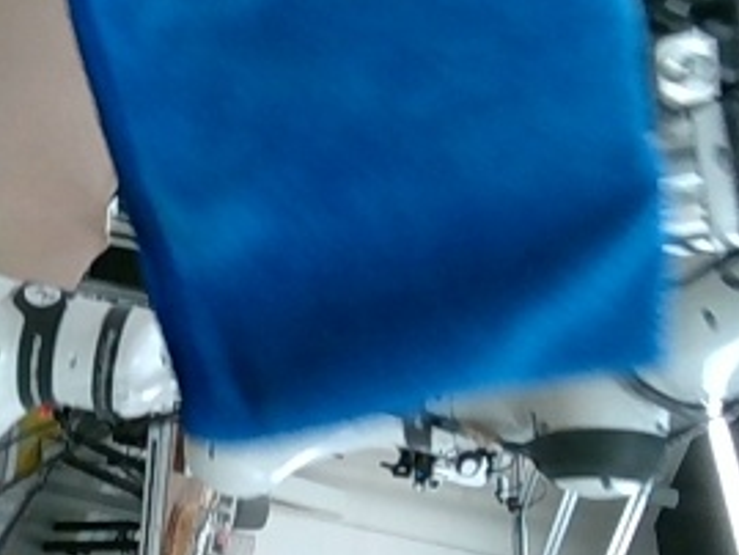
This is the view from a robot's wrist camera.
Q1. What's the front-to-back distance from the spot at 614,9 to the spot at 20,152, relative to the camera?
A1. 99.6 centimetres

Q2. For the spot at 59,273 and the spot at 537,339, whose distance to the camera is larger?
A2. The spot at 59,273

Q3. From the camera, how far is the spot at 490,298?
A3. 25.4 centimetres

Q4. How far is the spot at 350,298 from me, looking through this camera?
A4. 25.2 centimetres

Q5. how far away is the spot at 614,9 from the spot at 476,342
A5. 7.7 centimetres

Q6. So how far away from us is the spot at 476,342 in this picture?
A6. 25.4 centimetres

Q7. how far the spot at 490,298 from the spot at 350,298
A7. 3.2 centimetres

